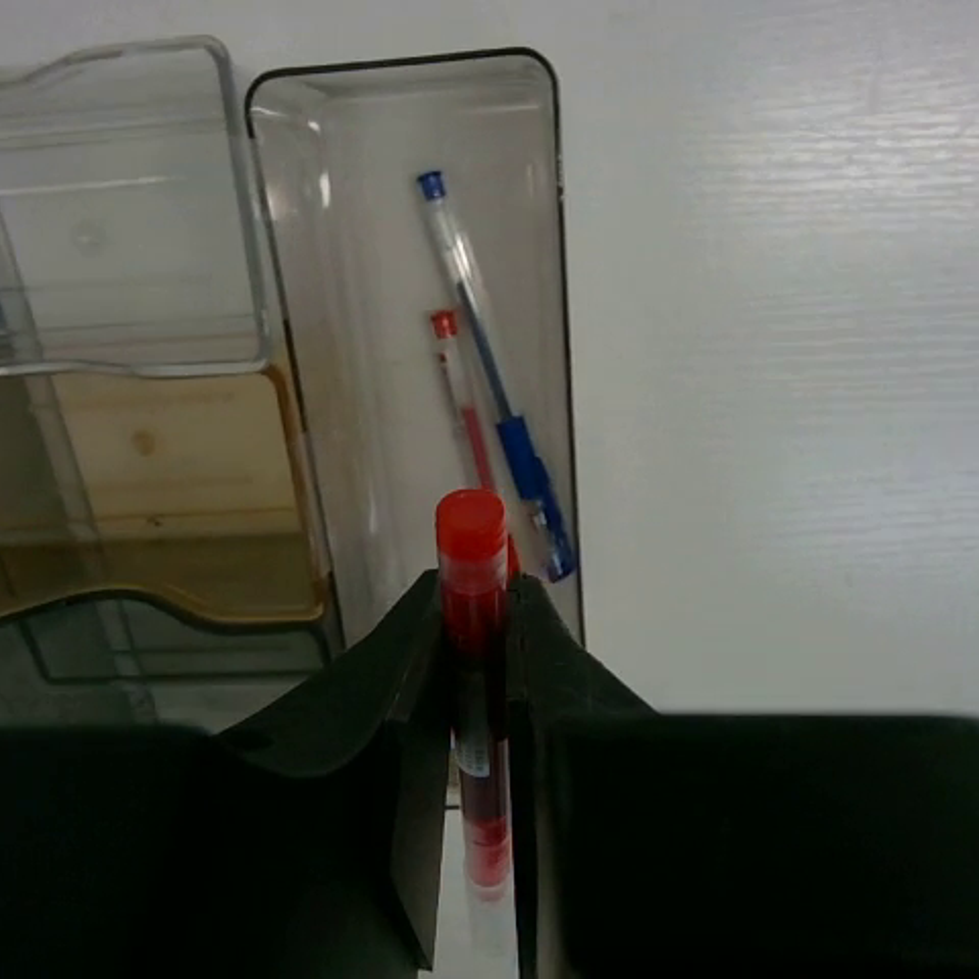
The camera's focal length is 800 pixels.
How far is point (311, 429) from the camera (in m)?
0.228
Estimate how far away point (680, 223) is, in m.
0.255
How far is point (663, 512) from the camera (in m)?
0.294
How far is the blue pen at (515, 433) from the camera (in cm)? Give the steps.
Actual span ≈ 14.7 cm
Opposite edges: (426, 173), (564, 576)
Apparent span = √((564 − 426)² + (576 − 173)²) = 426 px
Depth = focal length × actual span / apparent span = 800 × 14.7 / 426 = 27.6 cm
